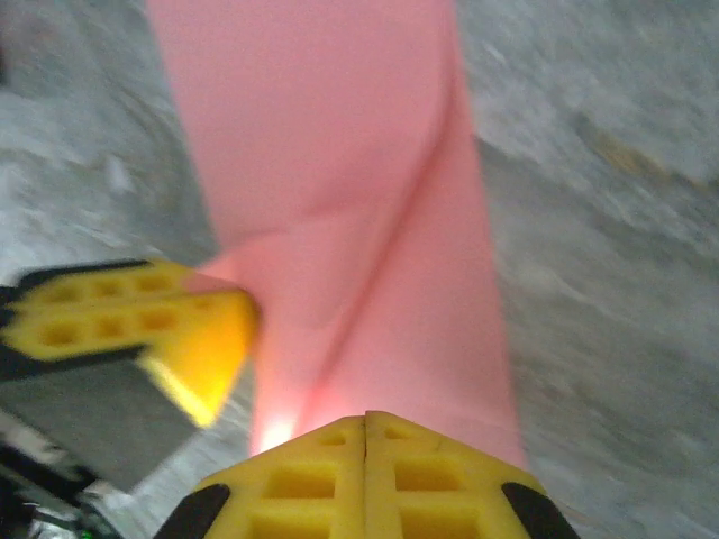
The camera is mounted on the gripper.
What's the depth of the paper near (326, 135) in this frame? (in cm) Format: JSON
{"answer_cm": 10.9}
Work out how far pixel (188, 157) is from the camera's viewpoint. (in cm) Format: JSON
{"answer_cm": 15.3}
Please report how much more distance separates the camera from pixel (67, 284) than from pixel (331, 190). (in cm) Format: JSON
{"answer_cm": 2.2}
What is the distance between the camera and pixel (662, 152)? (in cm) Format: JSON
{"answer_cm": 6.6}
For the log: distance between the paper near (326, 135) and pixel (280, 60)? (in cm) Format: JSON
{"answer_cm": 2.4}
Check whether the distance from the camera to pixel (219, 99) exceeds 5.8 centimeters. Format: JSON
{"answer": true}
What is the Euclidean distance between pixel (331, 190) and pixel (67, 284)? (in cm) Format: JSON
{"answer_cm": 9.0}
